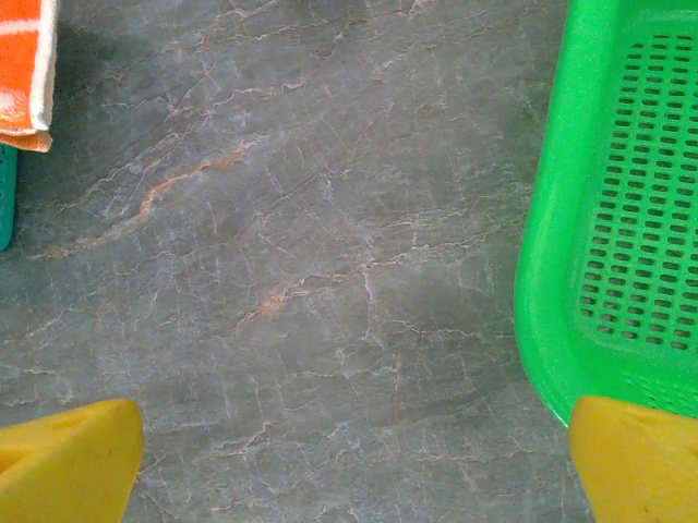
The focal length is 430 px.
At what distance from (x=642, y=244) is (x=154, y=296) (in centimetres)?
29.2

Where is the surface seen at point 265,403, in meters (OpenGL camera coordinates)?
(-0.054, -0.089, -0.259)

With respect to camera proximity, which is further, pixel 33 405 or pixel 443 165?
pixel 33 405

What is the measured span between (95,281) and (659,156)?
1.158ft

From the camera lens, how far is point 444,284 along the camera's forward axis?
0.808 ft

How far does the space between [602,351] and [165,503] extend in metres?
0.273

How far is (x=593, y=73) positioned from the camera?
14.8 cm

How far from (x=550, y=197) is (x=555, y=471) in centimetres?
16.2

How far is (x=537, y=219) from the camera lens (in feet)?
0.486

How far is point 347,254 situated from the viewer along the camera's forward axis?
258mm

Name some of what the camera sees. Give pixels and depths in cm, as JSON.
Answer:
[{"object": "orange towel", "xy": [25, 64], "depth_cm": 21.5}, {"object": "green basket", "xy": [545, 272], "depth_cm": 14.6}]

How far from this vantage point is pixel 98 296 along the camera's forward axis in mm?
288

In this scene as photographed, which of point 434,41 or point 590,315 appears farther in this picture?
point 434,41

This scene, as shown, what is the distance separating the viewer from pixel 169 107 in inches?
11.49

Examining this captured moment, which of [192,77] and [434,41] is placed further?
[192,77]

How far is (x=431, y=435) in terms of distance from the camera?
0.240 meters

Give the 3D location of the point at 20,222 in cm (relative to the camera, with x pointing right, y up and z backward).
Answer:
(-24.2, 2.5, -30.6)

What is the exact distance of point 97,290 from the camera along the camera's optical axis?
0.947 feet
